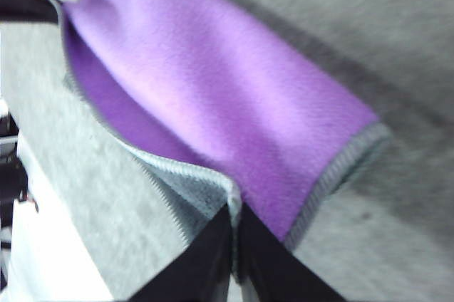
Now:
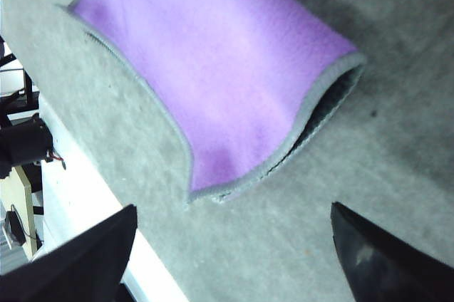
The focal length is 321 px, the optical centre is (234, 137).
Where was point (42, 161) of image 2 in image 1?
[15, 200]
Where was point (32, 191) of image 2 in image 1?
[2, 225]
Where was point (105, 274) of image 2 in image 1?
on the gripper
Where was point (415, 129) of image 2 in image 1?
[411, 241]
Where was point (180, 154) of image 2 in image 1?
[159, 220]
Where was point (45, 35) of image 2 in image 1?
[30, 76]
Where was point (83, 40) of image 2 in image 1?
[67, 88]
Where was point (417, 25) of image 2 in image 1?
[413, 134]
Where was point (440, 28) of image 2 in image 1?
[437, 141]
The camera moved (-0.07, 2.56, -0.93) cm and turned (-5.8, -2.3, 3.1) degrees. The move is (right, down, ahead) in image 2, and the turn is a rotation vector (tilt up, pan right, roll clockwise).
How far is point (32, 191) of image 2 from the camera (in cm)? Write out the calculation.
In image 1: (2, 225)
Lens distortion: small
With the camera's turn undone = (2, 225) rotated by (5.8, 2.3, -3.1) degrees = (30, 200)
Parallax in y = 200 − 191 = 9 px, too small to triangulate
Estimated depth ≈ 79.5 cm
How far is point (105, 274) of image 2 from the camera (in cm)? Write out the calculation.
In image 1: it moves with the camera, so can't triangulate
Estimated depth ≈ 9.8 cm
